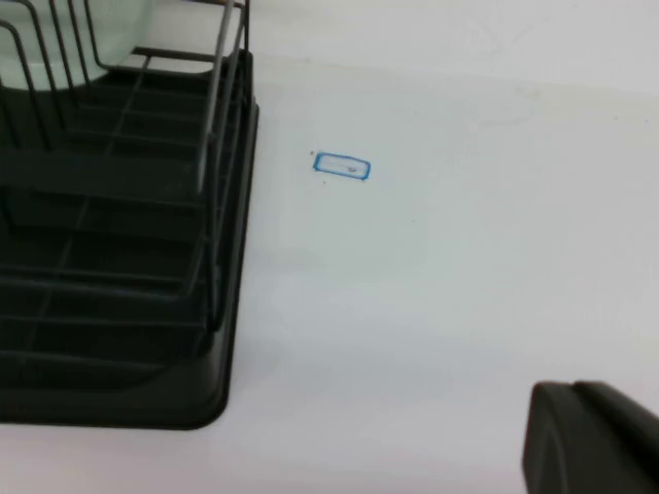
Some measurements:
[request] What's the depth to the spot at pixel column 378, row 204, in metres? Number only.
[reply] 0.40
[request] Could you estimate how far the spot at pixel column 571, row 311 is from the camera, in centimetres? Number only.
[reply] 34
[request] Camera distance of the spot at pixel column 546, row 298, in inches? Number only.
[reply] 14
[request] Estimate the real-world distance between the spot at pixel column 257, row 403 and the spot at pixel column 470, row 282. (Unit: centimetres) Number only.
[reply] 15
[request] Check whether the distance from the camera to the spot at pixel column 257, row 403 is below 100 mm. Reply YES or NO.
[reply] NO
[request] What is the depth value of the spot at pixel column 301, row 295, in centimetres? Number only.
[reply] 32
